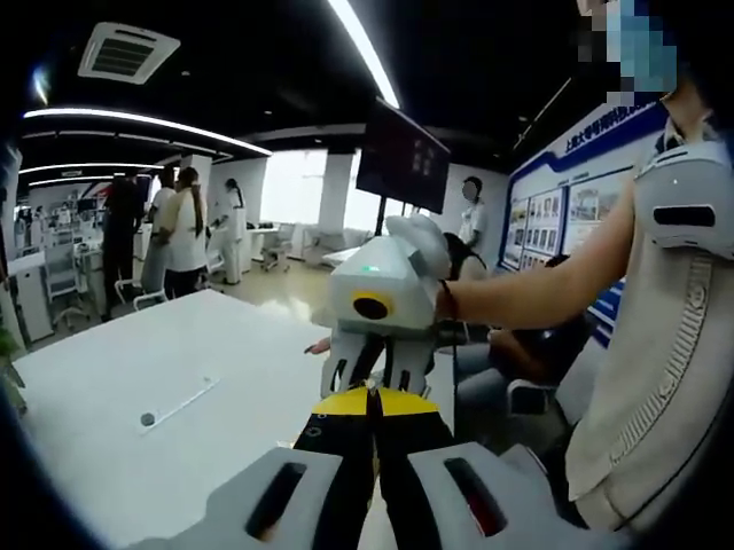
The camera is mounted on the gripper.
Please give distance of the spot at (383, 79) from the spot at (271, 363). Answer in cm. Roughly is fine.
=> They're about 243 cm apart.
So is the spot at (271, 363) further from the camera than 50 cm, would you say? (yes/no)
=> yes
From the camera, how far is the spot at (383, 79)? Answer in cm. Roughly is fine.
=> Roughly 176 cm from the viewpoint.
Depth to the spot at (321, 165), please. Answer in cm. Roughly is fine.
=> 506 cm or so.
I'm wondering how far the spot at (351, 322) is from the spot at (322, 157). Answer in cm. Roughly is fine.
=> roughly 568 cm
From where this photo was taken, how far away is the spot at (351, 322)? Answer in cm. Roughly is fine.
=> 18 cm.
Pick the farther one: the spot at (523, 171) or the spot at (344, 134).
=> The spot at (344, 134), by depth.
